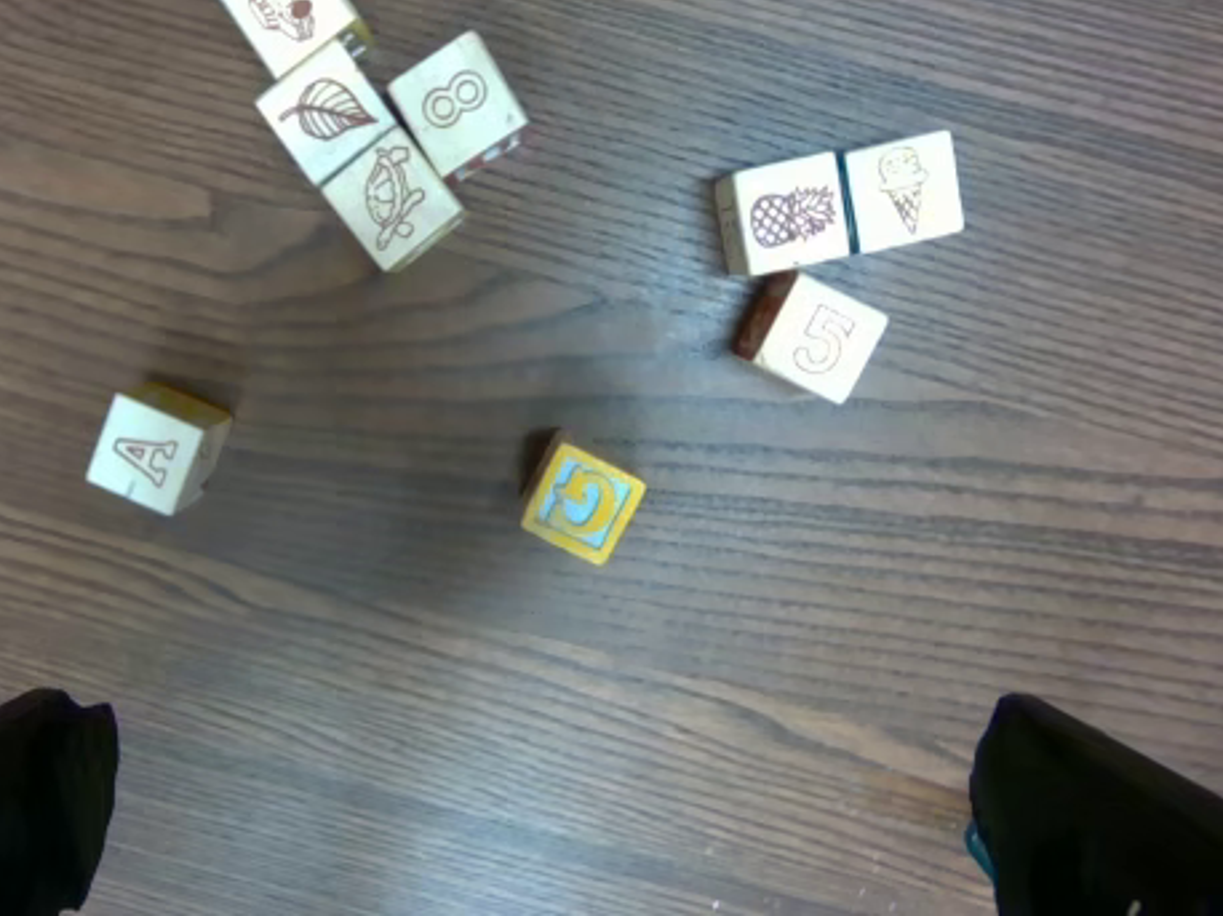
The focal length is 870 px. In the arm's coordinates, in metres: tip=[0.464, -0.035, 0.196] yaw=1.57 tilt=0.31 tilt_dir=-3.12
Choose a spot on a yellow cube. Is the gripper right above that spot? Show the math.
Yellow cube: pixel (588, 492)
Going straight down, the gripper lands at: (513, 449)
Offset right in the picture ≈ 0.023 m
Offset up in the picture ≈ -0.008 m
Picture right, in the arm's axes = (cos(yaw), sin(yaw)) = (cos(1.57), sin(1.57)) = (0.001, 1.000)
Picture up, in the arm's axes = (-sin(yaw), cos(yaw)) = (-1.000, 0.001)
Move = offset right × picture right + offset up × picture up = 0.023 × (0.001, 1.000) + (-0.008) × (-1.000, 0.001) = (0.008, 0.023) m
New position = tip + move = (0.464, -0.035) + (0.008, 0.023) = (0.472, -0.012) m
Distance to move = √(0.008² + 0.023²) = 0.024 m
Lined up (within 0.02 m)? 0.024 ≥ 0.02, so no
